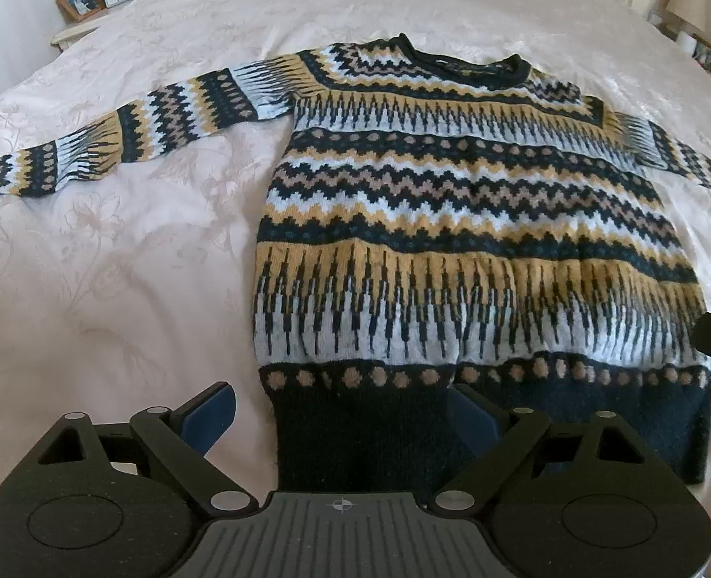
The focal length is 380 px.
further back: the point at x=587, y=310 or the point at x=151, y=117 ... The point at x=151, y=117
further back: the point at x=295, y=46 or the point at x=558, y=123 ... The point at x=295, y=46
further back: the point at x=430, y=253 or the point at x=425, y=96 ... The point at x=425, y=96
the point at x=345, y=208 depth (from camera) ... 27.1 cm
